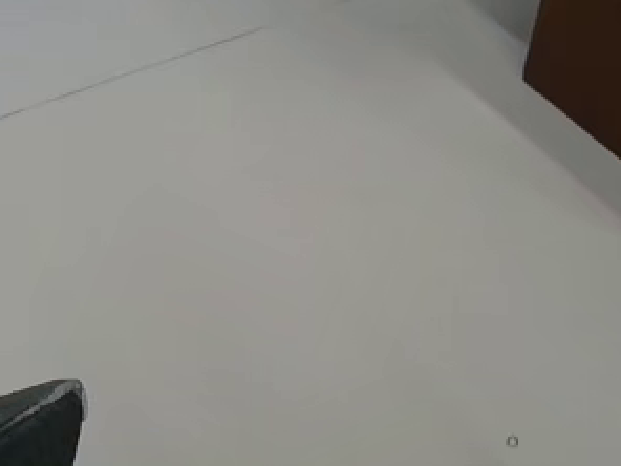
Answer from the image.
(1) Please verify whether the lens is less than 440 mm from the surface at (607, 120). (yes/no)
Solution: Yes
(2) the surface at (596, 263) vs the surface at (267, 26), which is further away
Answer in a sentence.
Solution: Of the surface at (596, 263) and the surface at (267, 26), the more distant from the viewpoint is the surface at (267, 26).
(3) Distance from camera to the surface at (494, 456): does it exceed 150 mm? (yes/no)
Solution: Yes
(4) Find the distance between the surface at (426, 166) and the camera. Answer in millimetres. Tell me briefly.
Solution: The surface at (426, 166) sits 272 mm from the camera.
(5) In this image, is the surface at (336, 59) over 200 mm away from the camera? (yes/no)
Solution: Yes
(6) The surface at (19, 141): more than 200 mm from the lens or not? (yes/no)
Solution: Yes
